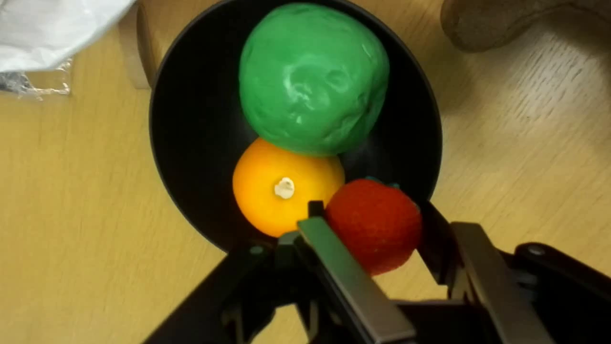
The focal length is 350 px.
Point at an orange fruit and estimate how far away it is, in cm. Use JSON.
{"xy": [283, 179], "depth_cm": 21.5}
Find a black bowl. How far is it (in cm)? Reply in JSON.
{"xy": [202, 134], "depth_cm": 24.8}
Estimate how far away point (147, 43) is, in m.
0.260
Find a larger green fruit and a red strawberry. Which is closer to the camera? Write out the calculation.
Larger green fruit: pixel (315, 60), depth: about 15.8 cm
Red strawberry: pixel (372, 214), depth: about 13.8 cm
Depths: 13.8 < 15.8
Answer: red strawberry
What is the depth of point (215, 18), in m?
0.187
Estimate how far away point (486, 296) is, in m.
0.089
